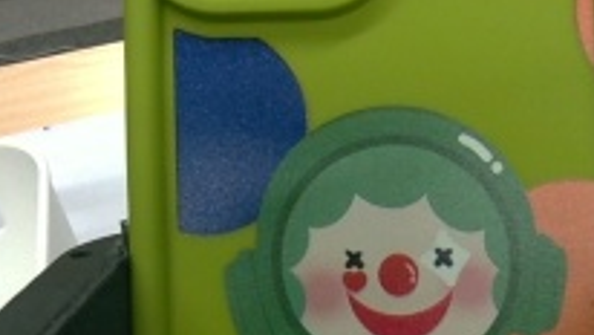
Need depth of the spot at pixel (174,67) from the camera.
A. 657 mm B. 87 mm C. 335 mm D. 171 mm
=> B
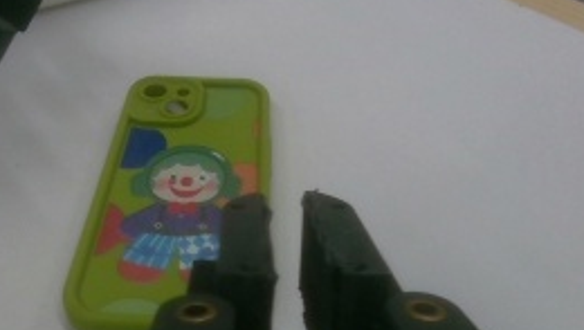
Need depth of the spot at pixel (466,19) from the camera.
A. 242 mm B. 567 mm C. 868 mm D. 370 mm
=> D
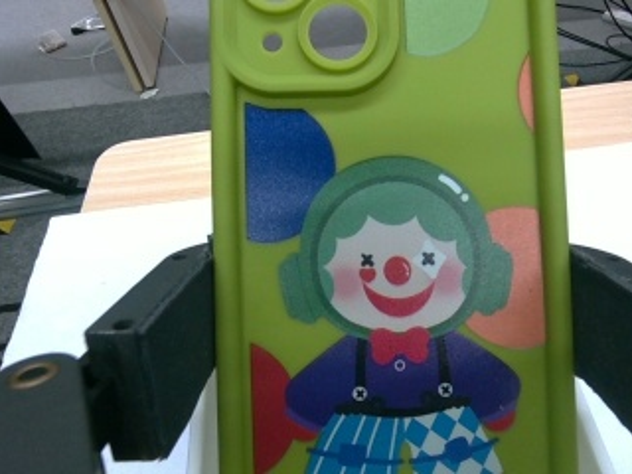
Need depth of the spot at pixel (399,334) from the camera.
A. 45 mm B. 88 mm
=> B
